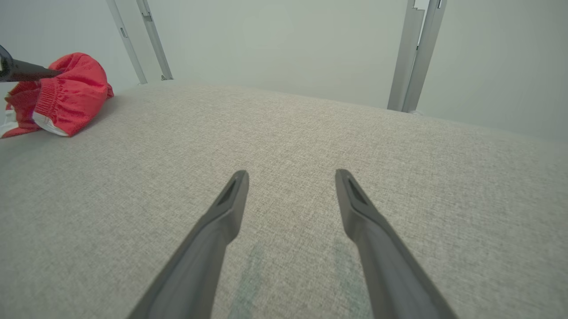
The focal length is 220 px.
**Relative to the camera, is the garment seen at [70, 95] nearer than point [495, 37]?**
Yes.

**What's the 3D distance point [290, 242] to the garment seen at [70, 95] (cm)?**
38.1 cm.

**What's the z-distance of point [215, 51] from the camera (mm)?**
824 mm.

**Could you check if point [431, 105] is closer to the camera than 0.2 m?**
No.

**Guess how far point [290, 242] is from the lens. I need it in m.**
0.131 m.

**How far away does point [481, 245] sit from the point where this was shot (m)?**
0.119 m.

